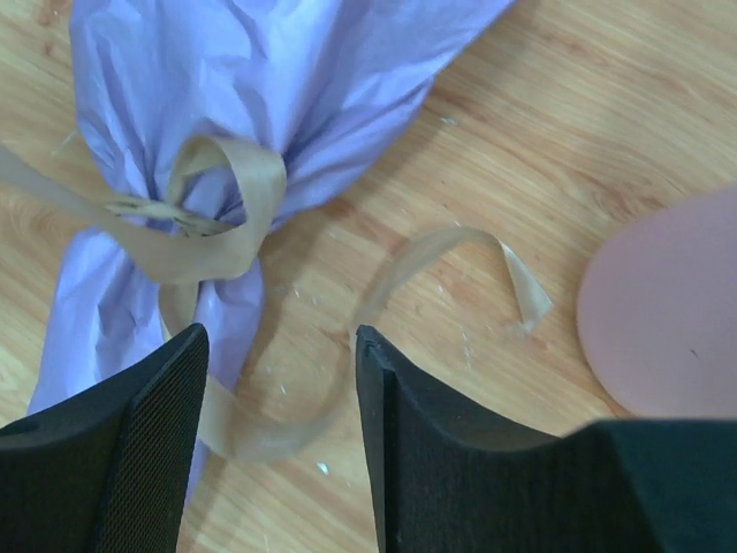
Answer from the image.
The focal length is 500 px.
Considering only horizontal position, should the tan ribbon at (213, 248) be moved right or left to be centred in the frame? right
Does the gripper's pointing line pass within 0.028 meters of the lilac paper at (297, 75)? yes
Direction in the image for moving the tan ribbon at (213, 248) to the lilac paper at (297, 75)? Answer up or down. up
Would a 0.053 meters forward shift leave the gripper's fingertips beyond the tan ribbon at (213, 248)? no
